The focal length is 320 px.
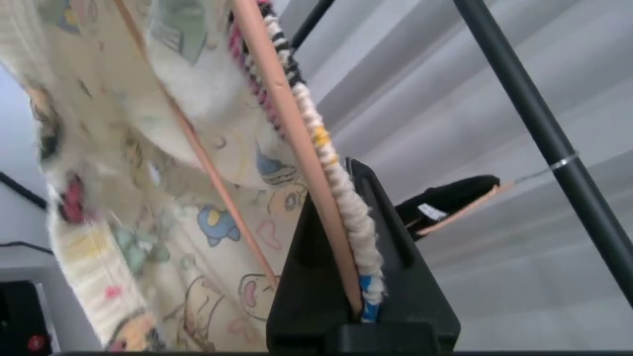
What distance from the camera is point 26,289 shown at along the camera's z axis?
699 mm

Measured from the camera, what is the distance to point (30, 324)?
671mm

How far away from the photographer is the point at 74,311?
72.1 centimetres

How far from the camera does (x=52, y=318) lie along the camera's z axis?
70.1cm
